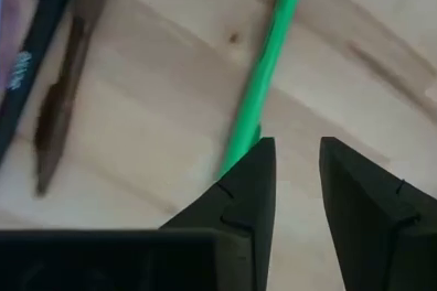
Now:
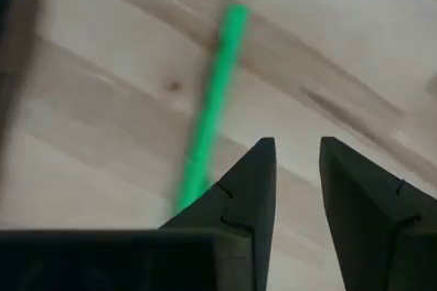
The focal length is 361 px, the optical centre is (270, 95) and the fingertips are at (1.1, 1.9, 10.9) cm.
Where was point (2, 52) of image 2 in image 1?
out of view
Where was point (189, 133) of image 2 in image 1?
[244, 85]
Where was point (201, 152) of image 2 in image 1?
[253, 103]
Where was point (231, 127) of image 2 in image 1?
[280, 78]
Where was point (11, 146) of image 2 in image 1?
[84, 88]
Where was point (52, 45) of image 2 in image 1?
out of view
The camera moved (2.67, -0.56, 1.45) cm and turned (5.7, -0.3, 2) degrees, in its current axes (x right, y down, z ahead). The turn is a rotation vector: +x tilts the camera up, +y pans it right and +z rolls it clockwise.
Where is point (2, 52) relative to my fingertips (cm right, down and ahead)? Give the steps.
Same point in image 1: out of view, so can't triangulate
Depth: about 14.8 cm
Right of the camera: about -11.2 cm
Down from the camera: about -1.8 cm
From the fingertips = (right, down, depth) - fingertips = (-11.2, -1.8, 14.8) - (1.1, 1.9, 10.9) = (-12.3, -3.7, 3.9) cm
Between the fingers? no
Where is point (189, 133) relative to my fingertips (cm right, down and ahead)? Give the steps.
Same point in image 1: (244, 85)
Lens distortion: small
Corrected for the turn = (244, 85) rotated by (-5.7, 0.3, -2) degrees = (246, 122)
Parallax in x = 246 - 189 = 57 px
Pixels from centre = 246 - 270 = -24 px
Depth = (focal length * move right - pixels from centre * move ahead) / parallax = (361 * 2.67 - (-24) * 1.45) / 57 = (963.87 - (-34.8)) / 57 = 998.67 / 57 = 17.5 cm
Right of the camera = (x - centre x) * depth / focal length = (189 - 270) * 17.5 / 361 = -3.9 cm
Down from the camera = (y - centre y) * depth / focal length = (133 - 95) * 17.5 / 361 = 1.8 cm
From the fingertips = (right, down, depth) - fingertips = (-3.9, 1.8, 17.5) - (1.1, 1.9, 10.9) = (-5.0, -0.1, 6.6) cm
Between the fingers? no
